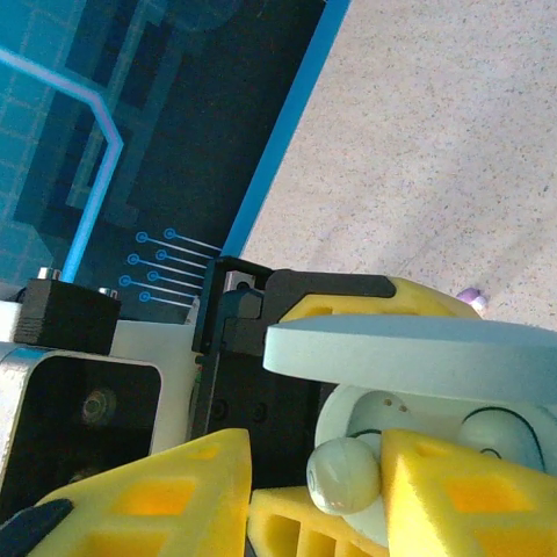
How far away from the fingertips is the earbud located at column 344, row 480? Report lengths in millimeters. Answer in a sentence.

The gap from the gripper tips to the earbud located at column 344, row 480 is around 8 mm.

